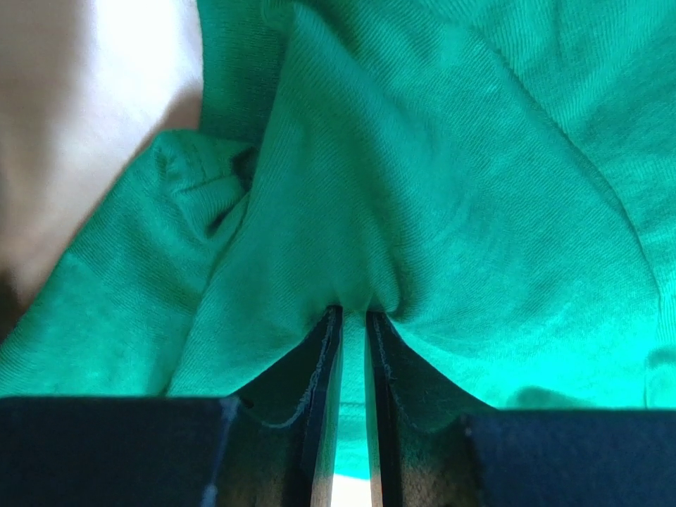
How far off is the green cloth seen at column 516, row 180 from the hand's fingertips? Reply in plain English.
Answer:
The distance from the fingertips to the green cloth is 0.065 m.
